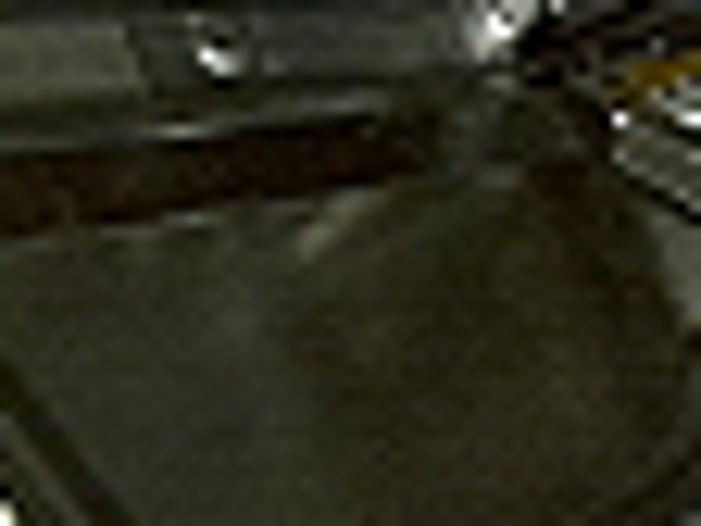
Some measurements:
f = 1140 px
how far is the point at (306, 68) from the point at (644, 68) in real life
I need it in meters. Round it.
Looks like 0.26 m.
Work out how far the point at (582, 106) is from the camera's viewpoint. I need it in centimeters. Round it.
I'd say 84 cm.
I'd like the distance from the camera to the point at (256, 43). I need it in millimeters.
It's 798 mm away.
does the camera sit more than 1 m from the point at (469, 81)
Nope
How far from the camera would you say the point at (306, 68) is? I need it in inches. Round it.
Estimated at 32 in.
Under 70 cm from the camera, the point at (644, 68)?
Nope
